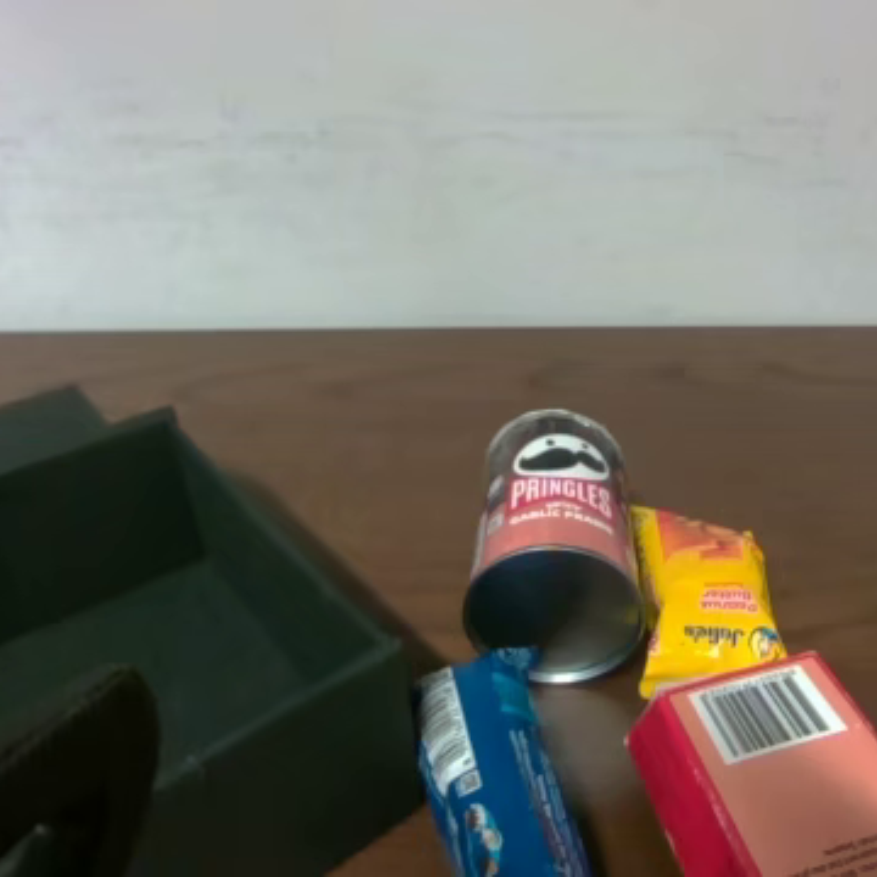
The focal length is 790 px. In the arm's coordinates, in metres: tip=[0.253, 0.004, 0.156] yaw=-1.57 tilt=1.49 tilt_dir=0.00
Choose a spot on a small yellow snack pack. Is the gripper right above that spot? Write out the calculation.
Small yellow snack pack: pixel (700, 559)
Spot straight below the gripper: below the picture
Offset right in the picture ≈ 0.069 m
Offset up in the picture ≈ 0.202 m
Picture right, in the arm's axes = (cos(yaw), sin(yaw)) = (cos(-1.57), sin(-1.57)) = (0.001, -1.000)
Picture up, in the arm's axes = (-sin(yaw), cos(yaw)) = (1.000, 0.001)
Move = offset right · picture right + offset up · picture up = 0.069 · (0.001, -1.000) + 0.202 · (1.000, 0.001) = (0.202, -0.069) m
Target = tip + move = (0.253, 0.004) + (0.202, -0.069) = (0.455, -0.065) m
Distance to move = √(0.202² + (-0.069)²) = 0.213 m
Lined up (within 0.02 m)? 0.213 ≥ 0.02, so no
